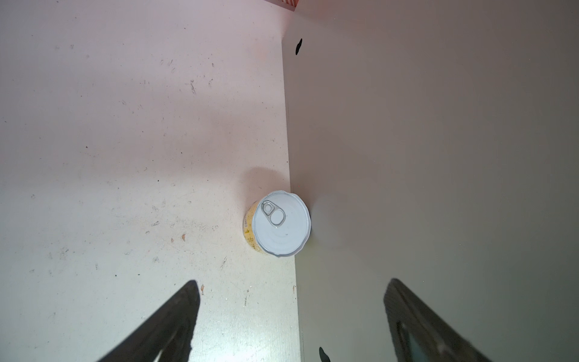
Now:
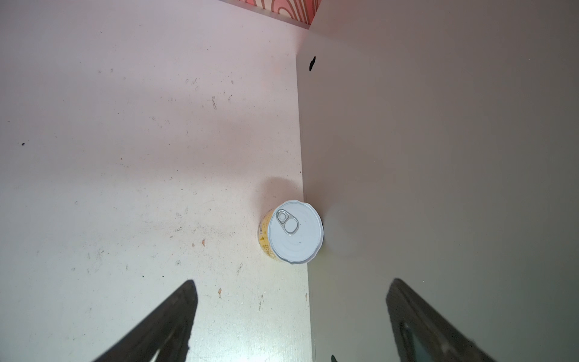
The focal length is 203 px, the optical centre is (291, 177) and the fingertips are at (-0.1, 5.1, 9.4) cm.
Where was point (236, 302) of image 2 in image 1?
[220, 298]
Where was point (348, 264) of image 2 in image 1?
[336, 256]
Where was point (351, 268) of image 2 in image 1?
[339, 260]
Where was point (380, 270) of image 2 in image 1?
[371, 266]
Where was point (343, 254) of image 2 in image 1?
[331, 247]
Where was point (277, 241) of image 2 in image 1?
[263, 233]
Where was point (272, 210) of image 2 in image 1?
[257, 201]
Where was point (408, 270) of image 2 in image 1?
[400, 268]
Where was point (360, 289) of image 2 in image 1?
[349, 281]
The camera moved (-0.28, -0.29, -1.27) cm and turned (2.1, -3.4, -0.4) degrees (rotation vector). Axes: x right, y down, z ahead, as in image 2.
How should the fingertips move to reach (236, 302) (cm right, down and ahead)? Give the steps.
In image 1: (220, 298)
Lens distortion: small
With the camera's turn undone = (220, 298) rotated by (-2.1, 3.4, 0.4) degrees = (231, 305)
Disparity in x = 231 - 236 = -5 px, too small to triangulate
Depth by eye: about 26.5 cm
Right of the camera: about -7.2 cm
Down from the camera: about 15.3 cm
From the fingertips = (right, down, depth) - fingertips = (-7.2, 15.3, 26.5) - (-0.1, 5.1, 9.4) = (-7.1, 10.2, 17.1) cm
Between the fingers? no
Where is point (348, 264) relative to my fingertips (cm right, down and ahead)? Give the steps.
In image 1: (336, 256)
Lens distortion: small
With the camera's turn undone = (336, 256) rotated by (-2.1, 3.4, 0.4) degrees = (349, 266)
Disparity in y = 266 - 264 = 2 px, too small to triangulate
Depth by eye: about 21.9 cm
Right of the camera: about 6.2 cm
Down from the camera: about 8.8 cm
From the fingertips = (right, down, depth) - fingertips = (6.2, 8.8, 21.9) - (-0.1, 5.1, 9.4) = (6.3, 3.7, 12.5) cm
Between the fingers? no
